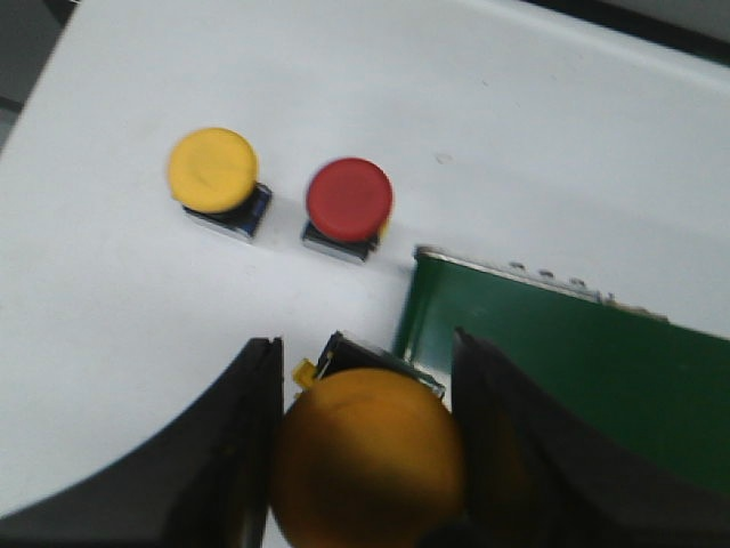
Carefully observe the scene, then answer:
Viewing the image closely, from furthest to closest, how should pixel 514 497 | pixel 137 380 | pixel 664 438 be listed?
1. pixel 137 380
2. pixel 664 438
3. pixel 514 497

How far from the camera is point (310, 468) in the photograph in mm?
104

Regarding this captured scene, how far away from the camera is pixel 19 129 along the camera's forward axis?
1.013ft

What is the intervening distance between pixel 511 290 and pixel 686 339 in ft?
0.26

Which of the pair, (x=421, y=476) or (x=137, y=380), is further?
(x=137, y=380)

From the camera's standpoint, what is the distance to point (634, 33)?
358 millimetres

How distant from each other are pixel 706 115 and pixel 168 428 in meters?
0.37

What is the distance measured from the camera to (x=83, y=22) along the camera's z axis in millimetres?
324

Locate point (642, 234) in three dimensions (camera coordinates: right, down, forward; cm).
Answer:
(16.1, -0.8, 32.7)

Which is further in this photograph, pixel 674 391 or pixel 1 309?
pixel 1 309

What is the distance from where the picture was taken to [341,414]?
0.346 ft

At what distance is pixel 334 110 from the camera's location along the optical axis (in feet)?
1.07

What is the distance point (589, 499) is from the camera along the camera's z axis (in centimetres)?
6.5

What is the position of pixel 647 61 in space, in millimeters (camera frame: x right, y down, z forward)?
(175, -117, 351)

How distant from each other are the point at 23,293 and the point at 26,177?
0.06m

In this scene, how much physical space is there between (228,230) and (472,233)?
13.5 centimetres

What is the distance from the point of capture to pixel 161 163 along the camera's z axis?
311mm

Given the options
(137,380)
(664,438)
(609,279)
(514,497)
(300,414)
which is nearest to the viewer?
(514,497)

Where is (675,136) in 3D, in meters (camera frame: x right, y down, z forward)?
(0.188, -0.068, 0.342)

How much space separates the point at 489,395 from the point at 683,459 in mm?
182

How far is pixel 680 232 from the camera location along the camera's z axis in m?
0.33

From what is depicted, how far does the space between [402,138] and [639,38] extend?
0.17m

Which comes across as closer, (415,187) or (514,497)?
(514,497)
